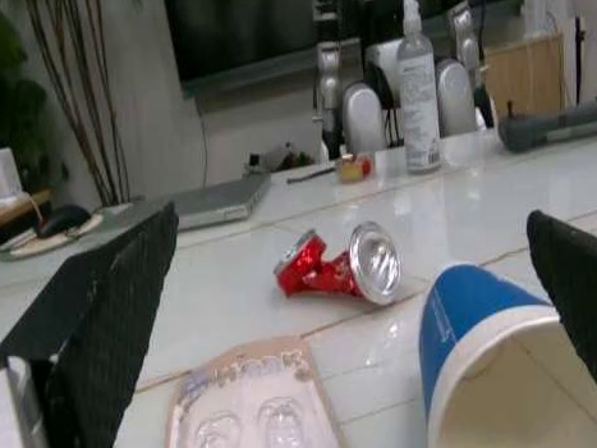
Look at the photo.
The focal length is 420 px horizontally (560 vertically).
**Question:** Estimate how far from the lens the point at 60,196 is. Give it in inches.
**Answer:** 109.6

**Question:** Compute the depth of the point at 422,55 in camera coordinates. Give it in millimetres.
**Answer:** 613

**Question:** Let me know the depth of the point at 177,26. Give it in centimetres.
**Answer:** 230.3

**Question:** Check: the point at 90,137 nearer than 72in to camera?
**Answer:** Nope

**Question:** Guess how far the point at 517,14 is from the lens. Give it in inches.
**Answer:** 82.0

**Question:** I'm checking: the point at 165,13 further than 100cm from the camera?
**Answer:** Yep

